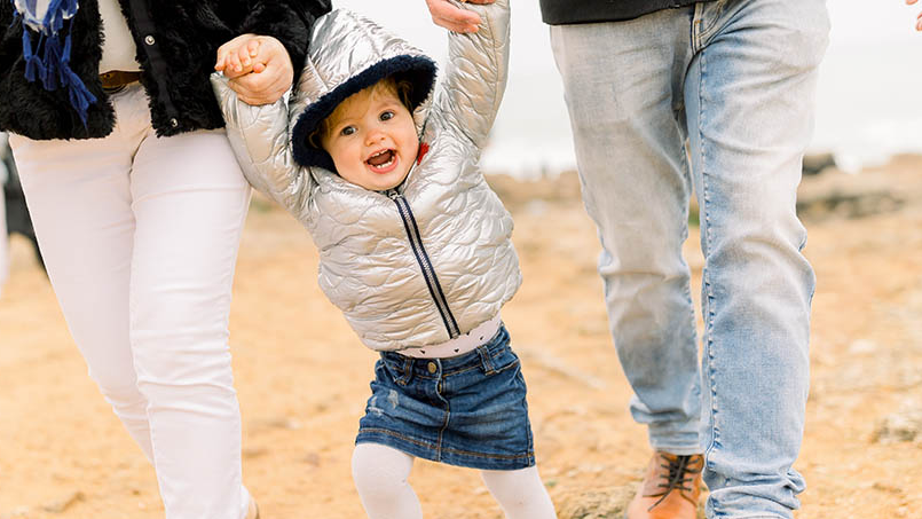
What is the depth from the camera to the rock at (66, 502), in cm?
351.6
